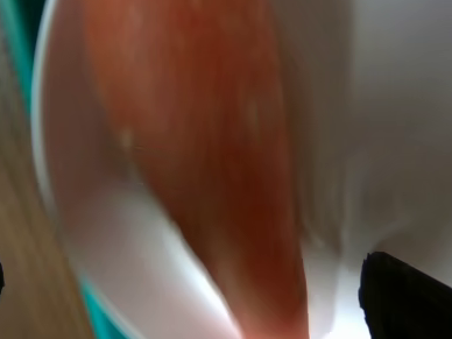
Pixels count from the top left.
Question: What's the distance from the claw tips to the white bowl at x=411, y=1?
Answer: Approx. 7.6 cm

